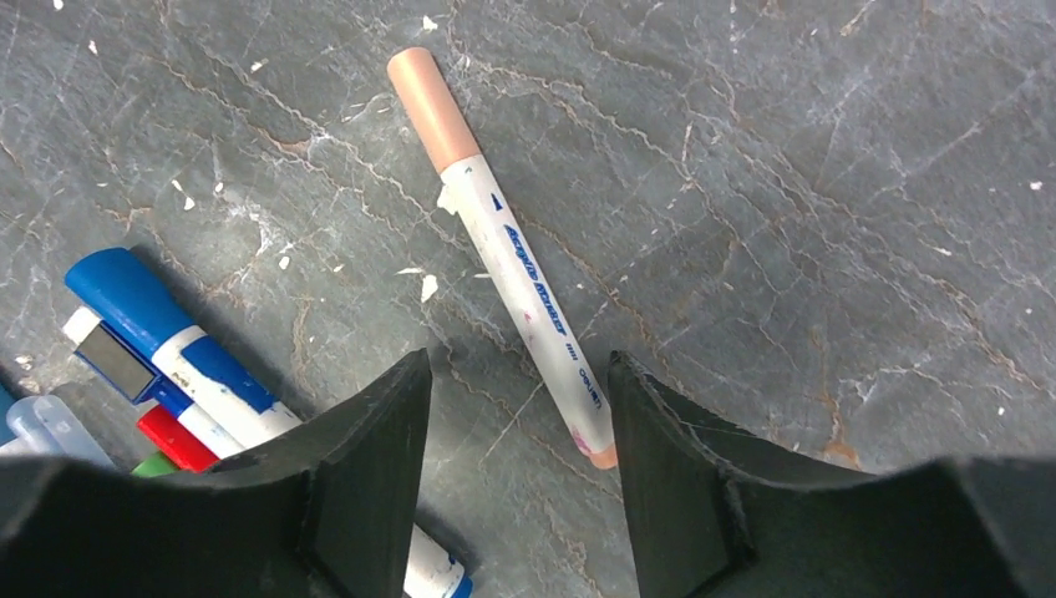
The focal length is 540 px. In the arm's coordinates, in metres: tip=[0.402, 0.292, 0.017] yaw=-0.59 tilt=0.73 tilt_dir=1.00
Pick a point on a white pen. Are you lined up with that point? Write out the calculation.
White pen: pixel (471, 187)
Going straight down, the gripper lands at: (520, 355)
Offset right in the picture ≈ -0.012 m
Offset up in the picture ≈ 0.047 m
Picture right, in the arm's axes = (cos(yaw), sin(yaw)) = (cos(-0.59), sin(-0.59)) = (0.831, -0.556)
Picture up, in the arm's axes = (-sin(yaw), cos(yaw)) = (0.556, 0.831)
Move = offset right × picture right + offset up × picture up = -0.012 × (0.831, -0.556) + 0.047 × (0.556, 0.831) = (0.016, 0.046) m
New position = tip + move = (0.402, 0.292) + (0.016, 0.046) = (0.418, 0.338) m
Length of the move = √(0.016² + 0.046²) = 0.049 m
Lined up (within 0.02 m)? 0.049 ≥ 0.02, so no
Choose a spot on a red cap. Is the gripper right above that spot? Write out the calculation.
Red cap: pixel (160, 426)
Going straight down, the gripper lands at: (520, 355)
Offset right in the picture ≈ -0.104 m
Offset up in the picture ≈ -0.020 m
Picture right, in the arm's axes = (cos(yaw), sin(yaw)) = (cos(-0.59), sin(-0.59)) = (0.831, -0.556)
Picture up, in the arm's axes = (-sin(yaw), cos(yaw)) = (0.556, 0.831)
Move = offset right × picture right + offset up × picture up = -0.104 × (0.831, -0.556) + (-0.020) × (0.556, 0.831) = (-0.098, 0.041) m
New position = tip + move = (0.402, 0.292) + (-0.098, 0.041) = (0.304, 0.333) m
Length of the move = √((-0.098)² + 0.041²) = 0.106 m
Lined up (within 0.02 m)? 0.106 ≥ 0.02, so no
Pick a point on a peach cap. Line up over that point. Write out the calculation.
Peach cap: pixel (424, 92)
Going straight down, the gripper lands at: (520, 355)
Offset right in the picture ≈ -0.025 m
Offset up in the picture ≈ 0.071 m
Picture right, in the arm's axes = (cos(yaw), sin(yaw)) = (cos(-0.59), sin(-0.59)) = (0.831, -0.556)
Picture up, in the arm's axes = (-sin(yaw), cos(yaw)) = (0.556, 0.831)
Move = offset right × picture right + offset up × picture up = -0.025 × (0.831, -0.556) + 0.071 × (0.556, 0.831) = (0.019, 0.073) m
New position = tip + move = (0.402, 0.292) + (0.019, 0.073) = (0.421, 0.365) m
Length of the move = √(0.019² + 0.073²) = 0.075 m
Lined up already (within 0.02 m)? 0.075 ≥ 0.02, so no
